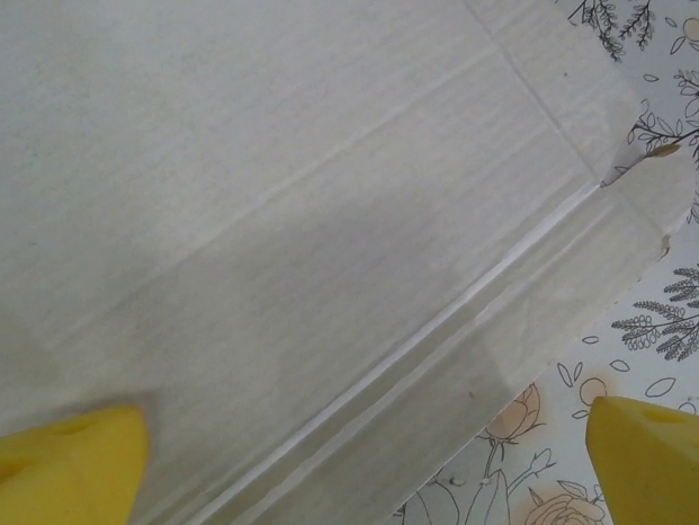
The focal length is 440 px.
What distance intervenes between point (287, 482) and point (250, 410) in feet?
0.065

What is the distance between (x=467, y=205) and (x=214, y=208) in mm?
70

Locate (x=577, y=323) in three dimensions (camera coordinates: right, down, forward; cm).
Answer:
(6.7, 1.8, 12.7)

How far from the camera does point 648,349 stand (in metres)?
0.130

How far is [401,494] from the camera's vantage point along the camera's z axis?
11.2cm

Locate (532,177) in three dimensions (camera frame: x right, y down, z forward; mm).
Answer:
(55, -26, 131)

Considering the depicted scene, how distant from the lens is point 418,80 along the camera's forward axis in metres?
0.129

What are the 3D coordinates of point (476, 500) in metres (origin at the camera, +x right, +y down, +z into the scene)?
(0.034, 0.063, 0.115)

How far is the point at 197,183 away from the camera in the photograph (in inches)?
4.49

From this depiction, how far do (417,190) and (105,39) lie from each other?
92 millimetres

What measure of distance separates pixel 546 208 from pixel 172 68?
0.113 m

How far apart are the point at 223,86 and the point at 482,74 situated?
0.077 metres

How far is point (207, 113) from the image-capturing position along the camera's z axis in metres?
0.117

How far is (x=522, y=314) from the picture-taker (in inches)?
4.90

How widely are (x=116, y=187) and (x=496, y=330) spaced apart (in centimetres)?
10.8

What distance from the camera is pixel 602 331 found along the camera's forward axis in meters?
0.128

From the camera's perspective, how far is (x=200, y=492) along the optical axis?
0.104 metres

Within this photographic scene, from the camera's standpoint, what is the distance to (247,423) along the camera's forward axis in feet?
0.355
